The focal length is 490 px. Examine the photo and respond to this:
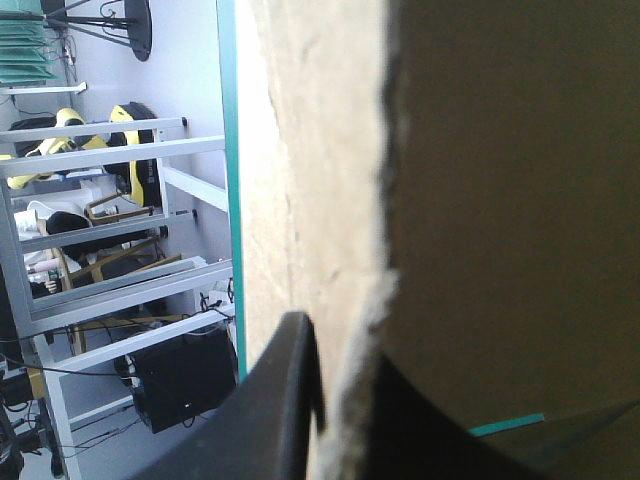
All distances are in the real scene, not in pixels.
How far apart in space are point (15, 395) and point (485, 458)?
3.101 metres

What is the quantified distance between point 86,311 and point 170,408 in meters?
0.915

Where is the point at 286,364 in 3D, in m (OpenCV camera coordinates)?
(-0.005, 0.027, 0.090)

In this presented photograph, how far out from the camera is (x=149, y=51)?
3115 millimetres

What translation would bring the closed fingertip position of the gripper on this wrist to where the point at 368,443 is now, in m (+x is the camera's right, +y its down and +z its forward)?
(0.005, -0.001, -0.054)

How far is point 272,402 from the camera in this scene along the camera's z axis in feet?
0.255

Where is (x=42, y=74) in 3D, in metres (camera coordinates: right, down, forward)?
(-2.251, -1.160, 4.112)

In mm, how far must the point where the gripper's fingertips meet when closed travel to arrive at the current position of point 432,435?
54

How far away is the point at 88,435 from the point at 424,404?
12.713ft

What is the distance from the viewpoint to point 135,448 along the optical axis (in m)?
3.379

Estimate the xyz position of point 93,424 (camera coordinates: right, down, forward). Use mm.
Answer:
(-1500, 1413, 3367)

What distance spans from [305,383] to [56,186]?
14.029ft

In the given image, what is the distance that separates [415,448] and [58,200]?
13.971ft

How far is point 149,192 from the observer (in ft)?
12.457

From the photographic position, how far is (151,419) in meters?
3.180

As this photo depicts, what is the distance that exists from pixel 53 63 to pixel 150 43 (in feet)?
5.419

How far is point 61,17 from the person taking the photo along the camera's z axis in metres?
3.781

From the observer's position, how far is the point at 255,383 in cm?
8.4

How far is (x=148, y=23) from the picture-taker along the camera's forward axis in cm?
303.9

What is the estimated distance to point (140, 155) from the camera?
98.94 inches
